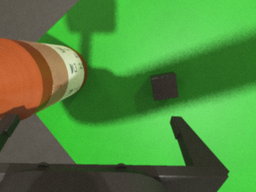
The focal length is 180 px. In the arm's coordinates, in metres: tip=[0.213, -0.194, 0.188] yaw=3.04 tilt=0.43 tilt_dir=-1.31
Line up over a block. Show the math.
Block: at (164, 86)
Spot straight below the gripper: (119, 87)
Offset right in the picture ≈ 0.058 m
Offset up in the picture ≈ 0.009 m
Picture right, in the arm's axes = (cos(yaw), sin(yaw)) = (cos(3.04), sin(3.04)) = (-0.995, 0.101)
Picture up, in the arm's axes = (-sin(yaw), cos(yaw)) = (-0.101, -0.995)
Move = offset right * picture right + offset up * picture up = 0.058 * (-0.995, 0.101) + 0.009 * (-0.101, -0.995) = (-0.059, -0.003) m
Goal = tip + move = (0.213, -0.194) + (-0.059, -0.003) = (0.154, -0.197) m
Distance to move = sqrt((-0.059)^2 + (-0.003)^2) = 0.059 m
Lined up to begin with (within 0.02 m)? 0.059 >= 0.02, so no
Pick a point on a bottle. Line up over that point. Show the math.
Bottle: at (12, 79)
Spot straight below the gripper: (119, 87)
Offset right in the picture ≈ -0.058 m
Offset up in the picture ≈ 0.026 m
Picture right, in the arm's axes = (cos(yaw), sin(yaw)) = (cos(3.04), sin(3.04)) = (-0.995, 0.101)
Picture up, in the arm's axes = (-sin(yaw), cos(yaw)) = (-0.101, -0.995)
Move = offset right * picture right + offset up * picture up = -0.058 * (-0.995, 0.101) + 0.026 * (-0.101, -0.995) = (0.055, -0.032) m
Goal = tip + move = (0.213, -0.194) + (0.055, -0.032) = (0.268, -0.226) m
Distance to move = sqrt(0.055^2 + (-0.032)^2) = 0.064 m
Lined up to begin with (within 0.02 m)? 0.064 >= 0.02, so no
